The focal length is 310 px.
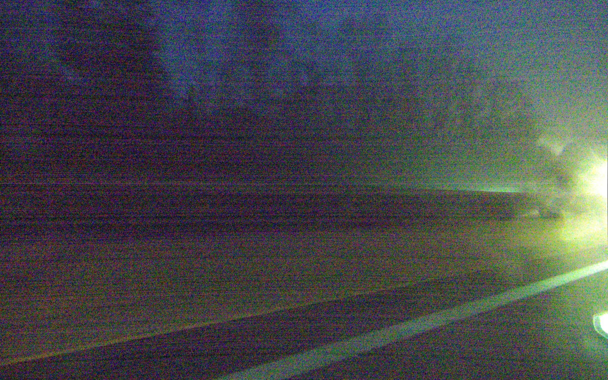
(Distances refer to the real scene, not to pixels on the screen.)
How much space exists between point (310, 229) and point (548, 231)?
25.4 ft

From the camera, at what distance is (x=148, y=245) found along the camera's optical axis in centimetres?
339

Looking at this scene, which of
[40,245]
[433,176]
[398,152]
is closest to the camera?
[40,245]

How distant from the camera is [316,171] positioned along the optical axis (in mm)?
44004

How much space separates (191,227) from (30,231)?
62.6 inches

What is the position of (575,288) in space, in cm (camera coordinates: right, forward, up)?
(439, 508, -152)

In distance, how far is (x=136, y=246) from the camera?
331cm

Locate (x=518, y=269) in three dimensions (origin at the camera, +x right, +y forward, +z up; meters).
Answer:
(4.39, 6.46, -1.53)

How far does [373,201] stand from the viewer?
22.4 feet

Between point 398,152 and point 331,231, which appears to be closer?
point 331,231

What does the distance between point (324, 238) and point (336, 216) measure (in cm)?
106

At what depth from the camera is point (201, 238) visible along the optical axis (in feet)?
12.0

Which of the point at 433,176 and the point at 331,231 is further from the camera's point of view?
the point at 433,176

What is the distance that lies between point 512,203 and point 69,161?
99.5 feet

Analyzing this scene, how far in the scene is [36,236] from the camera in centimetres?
319

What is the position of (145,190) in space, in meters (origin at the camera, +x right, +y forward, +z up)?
(-2.48, 4.82, 0.03)

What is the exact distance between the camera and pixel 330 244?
15.3 ft

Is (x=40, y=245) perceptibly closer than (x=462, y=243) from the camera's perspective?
Yes

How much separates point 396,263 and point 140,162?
29.3 metres

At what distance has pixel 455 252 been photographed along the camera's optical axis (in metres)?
6.20

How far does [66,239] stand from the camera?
3.20 metres

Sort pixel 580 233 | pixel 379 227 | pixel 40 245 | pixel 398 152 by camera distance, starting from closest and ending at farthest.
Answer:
pixel 40 245 < pixel 379 227 < pixel 580 233 < pixel 398 152

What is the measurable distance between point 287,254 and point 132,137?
1242 inches
